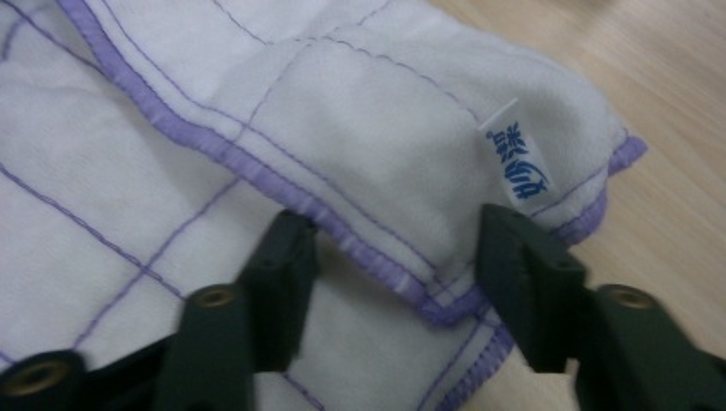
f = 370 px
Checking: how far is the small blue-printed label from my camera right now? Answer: About 8.9 centimeters from the camera.
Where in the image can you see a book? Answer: No book in view, so I can't say.
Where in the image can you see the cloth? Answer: 360,110
